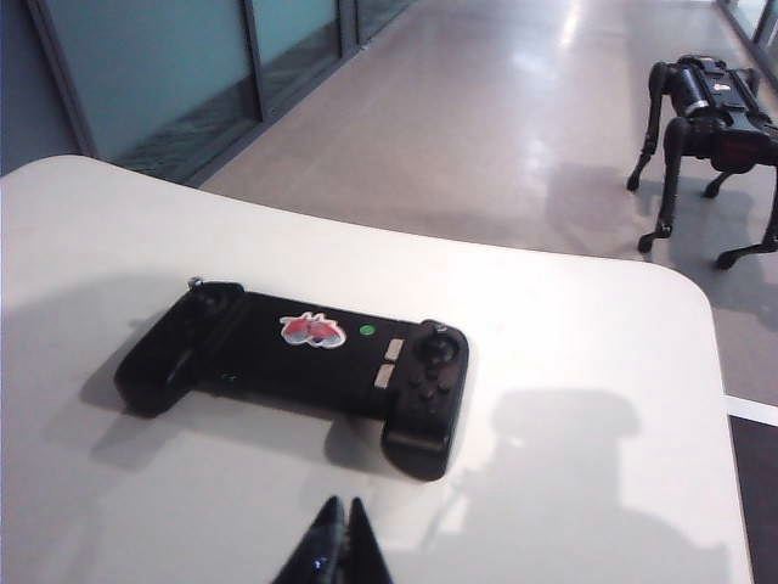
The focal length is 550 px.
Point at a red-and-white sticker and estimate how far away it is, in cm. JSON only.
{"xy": [311, 329], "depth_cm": 39.1}
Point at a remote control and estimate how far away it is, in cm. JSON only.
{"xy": [395, 371], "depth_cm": 35.0}
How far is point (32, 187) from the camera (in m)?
0.580
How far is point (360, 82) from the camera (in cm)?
284.3
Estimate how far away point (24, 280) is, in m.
0.463
